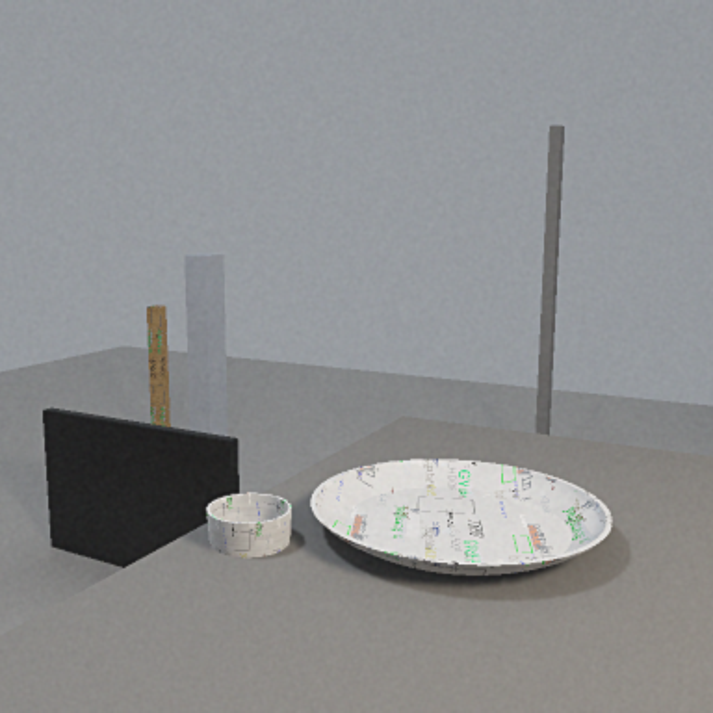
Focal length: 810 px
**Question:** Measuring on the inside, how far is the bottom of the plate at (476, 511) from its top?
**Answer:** 2cm

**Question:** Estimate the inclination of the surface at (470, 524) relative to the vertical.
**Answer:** 90 degrees

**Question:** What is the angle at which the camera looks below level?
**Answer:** 10 degrees

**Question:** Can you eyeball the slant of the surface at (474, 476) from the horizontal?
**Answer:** 35 degrees

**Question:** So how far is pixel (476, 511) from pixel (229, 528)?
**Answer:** 21cm

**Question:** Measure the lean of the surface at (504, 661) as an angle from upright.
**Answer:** 90 degrees

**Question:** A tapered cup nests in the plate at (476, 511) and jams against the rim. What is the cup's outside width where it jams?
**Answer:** 22cm

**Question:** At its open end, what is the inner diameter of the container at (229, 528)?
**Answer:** 6cm

